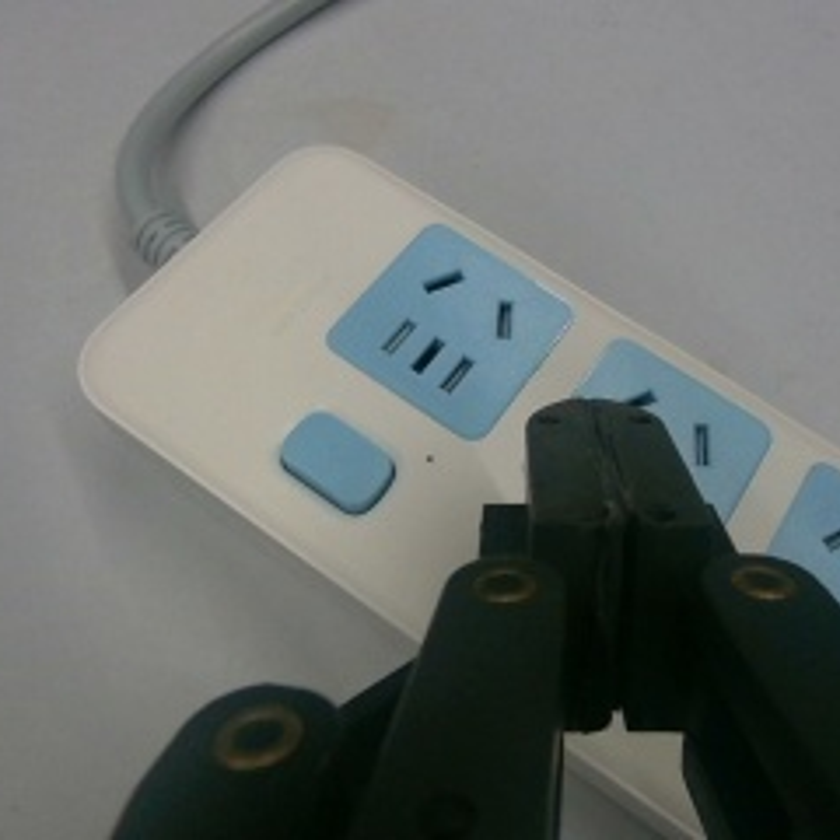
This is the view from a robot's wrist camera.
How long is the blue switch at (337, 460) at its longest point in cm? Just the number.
1.8
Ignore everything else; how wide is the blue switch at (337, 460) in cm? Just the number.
1.2
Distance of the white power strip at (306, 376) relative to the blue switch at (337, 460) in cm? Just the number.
1.7
